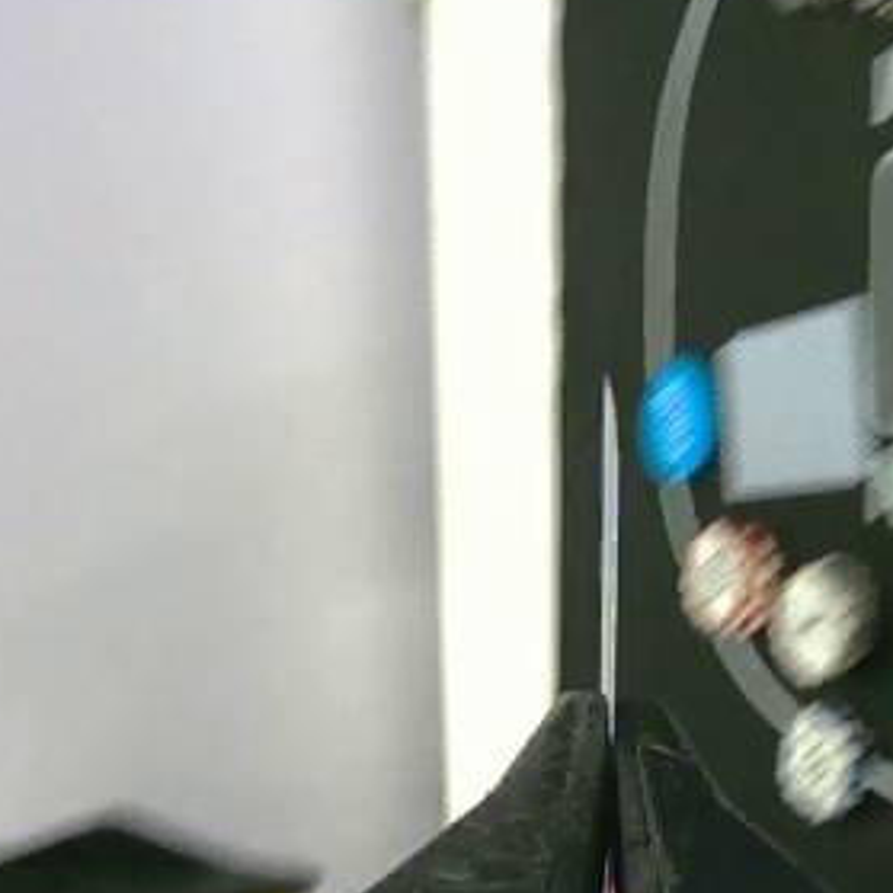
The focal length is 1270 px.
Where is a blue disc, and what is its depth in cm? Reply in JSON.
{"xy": [676, 430], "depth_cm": 54.1}
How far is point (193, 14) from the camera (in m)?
0.76
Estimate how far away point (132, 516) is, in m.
0.78
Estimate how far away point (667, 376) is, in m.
0.55
